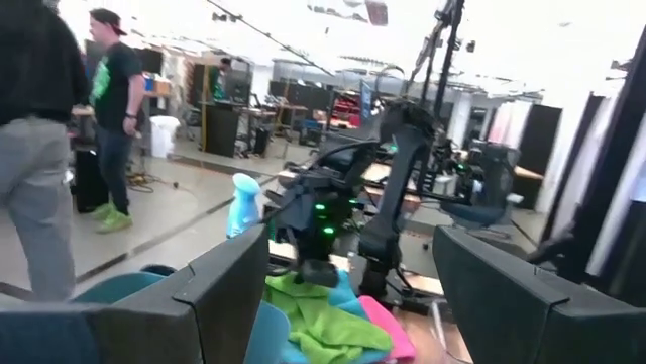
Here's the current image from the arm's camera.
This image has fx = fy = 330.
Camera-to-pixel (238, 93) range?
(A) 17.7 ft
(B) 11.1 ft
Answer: A
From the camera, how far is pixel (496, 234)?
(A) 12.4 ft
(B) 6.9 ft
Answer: A
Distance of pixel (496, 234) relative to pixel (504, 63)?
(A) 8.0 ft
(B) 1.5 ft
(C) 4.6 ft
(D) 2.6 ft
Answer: A
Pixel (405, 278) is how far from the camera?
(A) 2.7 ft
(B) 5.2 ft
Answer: A
